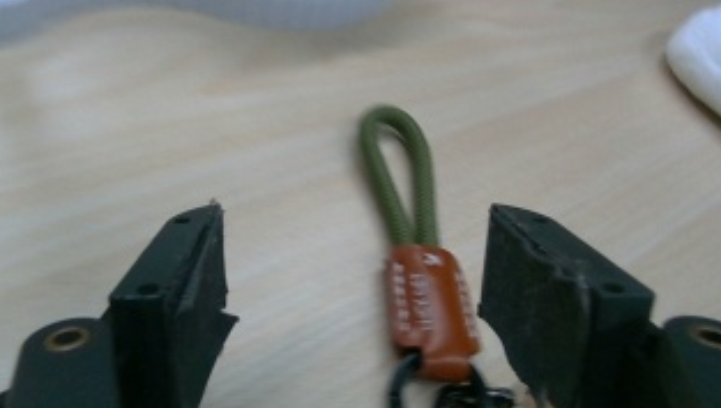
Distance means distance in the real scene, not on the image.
As the crow flies, pixel (79,114) to pixel (496,123) is 16.6 centimetres.
As far as I can tell, the green keychain near (415,275) is 14.7 centimetres from the camera.
Looking at pixel (79,114) and pixel (415,335), the one further back is pixel (79,114).
The green keychain near (415,275) and pixel (616,111) sit about 17.0 centimetres from each other.
Between pixel (616,111) and pixel (496,123), the greater distance from the camera belongs to pixel (616,111).
Of pixel (127,178) and pixel (620,185), the more distant from the viewpoint is pixel (620,185).
